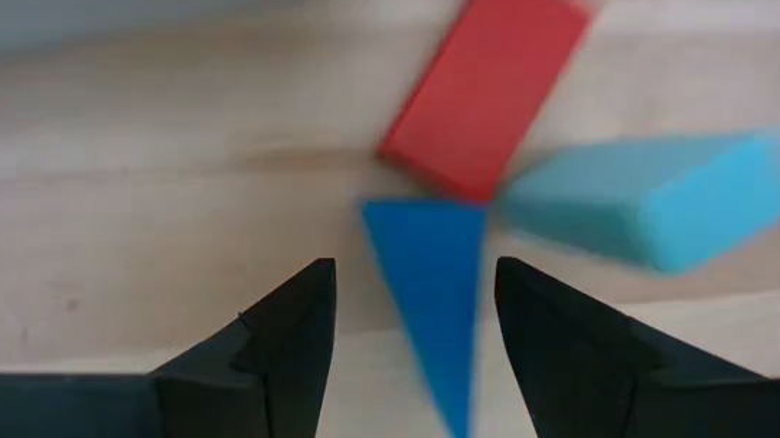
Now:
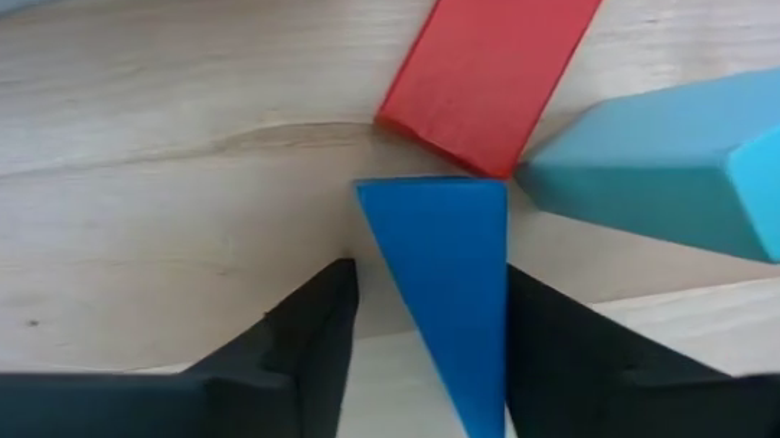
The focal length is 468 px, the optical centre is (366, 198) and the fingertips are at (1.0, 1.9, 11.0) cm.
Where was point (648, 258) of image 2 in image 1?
[598, 274]
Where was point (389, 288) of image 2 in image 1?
[380, 290]
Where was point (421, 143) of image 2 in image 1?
[418, 171]
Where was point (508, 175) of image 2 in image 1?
[487, 199]
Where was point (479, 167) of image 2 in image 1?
[464, 192]
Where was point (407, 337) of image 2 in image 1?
[394, 334]
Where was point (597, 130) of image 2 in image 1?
[559, 170]
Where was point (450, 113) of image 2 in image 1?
[441, 146]
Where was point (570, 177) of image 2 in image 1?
[535, 205]
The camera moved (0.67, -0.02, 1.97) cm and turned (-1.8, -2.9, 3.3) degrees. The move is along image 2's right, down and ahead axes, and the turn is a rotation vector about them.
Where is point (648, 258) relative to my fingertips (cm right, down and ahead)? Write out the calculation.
Same point in image 1: (598, 274)
Lens distortion: small
Without the rotation = (598, 274) rotated by (1.8, 2.9, -3.3) degrees = (631, 246)
Shift in x = 631 − 648 = -17 px
Pixels from centre = 631 − 366 = 265 px
Depth = (focal length × move right − pixels from centre × move ahead) ÷ shift = (468 × 0.67 − 265 × 1.97) ÷ (-17) = (313.56 − 522.05) ÷ (-17) = -208.49 ÷ (-17) = 12.3 cm
Right of the camera = (x − centre x) × depth ÷ focal length = (648 − 366) × 12.3 ÷ 468 = 7.4 cm
Down from the camera = (y − centre y) × depth ÷ focal length = (258 − 198) × 12.3 ÷ 468 = 1.6 cm
Offset = (right, down, depth) − fingertips = (7.4, 1.6, 12.3) − (1.0, 1.9, 11.0) = (6.4, -0.3, 1.3) cm
Is that point where the fingertips would close? no
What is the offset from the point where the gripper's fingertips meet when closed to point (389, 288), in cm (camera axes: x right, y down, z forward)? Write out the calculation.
Same point in image 1: (380, 290)
Lens distortion: small
Without the rotation = (380, 290) rotated by (1.8, 2.9, -3.3) degrees = (408, 273)
Shift in x = 408 − 389 = 19 px
Pixels from centre = 408 − 366 = 42 px
Depth = (focal length × move right − pixels from centre × move ahead) ÷ shift = (468 × 0.67 − 42 × 1.97) ÷ 19 = (313.56 − 82.74) ÷ 19 = 230.82 ÷ 19 = 12.1 cm
Right of the camera = (x − centre x) × depth ÷ focal length = (389 − 366) × 12.1 ÷ 468 = 0.6 cm
Down from the camera = (y − centre y) × depth ÷ focal length = (288 − 198) × 12.1 ÷ 468 = 2.3 cm
Offset = (right, down, depth) − fingertips = (0.6, 2.3, 12.1) − (1.0, 1.9, 11.0) = (-0.4, 0.4, 1.1) cm
Is that point where the fingertips would close? maybe
